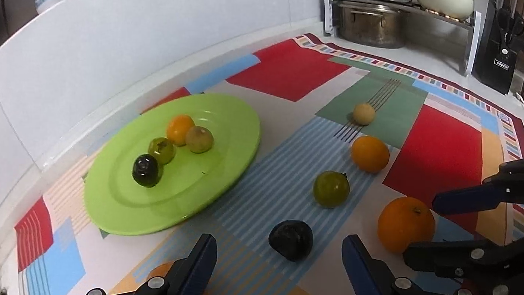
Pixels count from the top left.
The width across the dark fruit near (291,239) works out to 2.8 cm.
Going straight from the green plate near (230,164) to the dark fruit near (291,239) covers 9.3 cm.
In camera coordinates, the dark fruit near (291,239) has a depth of 13.6 cm.
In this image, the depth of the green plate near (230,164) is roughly 19.7 cm.
